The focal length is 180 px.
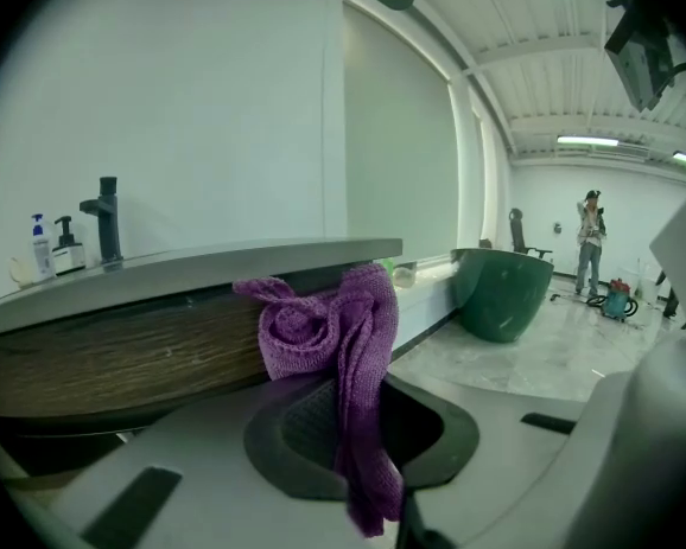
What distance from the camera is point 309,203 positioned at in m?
0.572

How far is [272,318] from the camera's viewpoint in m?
0.093

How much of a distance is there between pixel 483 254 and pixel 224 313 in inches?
47.50

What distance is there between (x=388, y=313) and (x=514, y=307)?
1339 mm

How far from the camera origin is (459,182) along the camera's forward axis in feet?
5.067

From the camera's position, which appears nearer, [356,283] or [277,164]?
[356,283]

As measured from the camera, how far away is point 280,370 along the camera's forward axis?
8.7 cm

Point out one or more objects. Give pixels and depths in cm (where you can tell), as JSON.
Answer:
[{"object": "faucet", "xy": [105, 216]}, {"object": "dark green tub", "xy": [502, 291], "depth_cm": 88.4}, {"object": "cloth", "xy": [336, 329], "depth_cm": 9.3}]

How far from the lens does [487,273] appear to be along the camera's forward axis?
93.2 cm

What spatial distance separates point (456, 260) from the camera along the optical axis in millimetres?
1162

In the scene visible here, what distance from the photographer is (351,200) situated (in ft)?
2.643

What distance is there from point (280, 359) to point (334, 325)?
0.034m

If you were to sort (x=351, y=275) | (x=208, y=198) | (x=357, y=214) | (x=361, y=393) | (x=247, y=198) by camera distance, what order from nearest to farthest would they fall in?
(x=361, y=393)
(x=351, y=275)
(x=208, y=198)
(x=247, y=198)
(x=357, y=214)

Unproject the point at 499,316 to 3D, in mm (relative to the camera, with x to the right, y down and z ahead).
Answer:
(1045, 279, 948)

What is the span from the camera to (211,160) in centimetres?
38.2

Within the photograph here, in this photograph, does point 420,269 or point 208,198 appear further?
point 420,269

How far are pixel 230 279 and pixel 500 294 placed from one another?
134.1 cm

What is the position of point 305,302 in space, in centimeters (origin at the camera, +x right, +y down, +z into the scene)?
(-2.0, 1.5, 9.5)
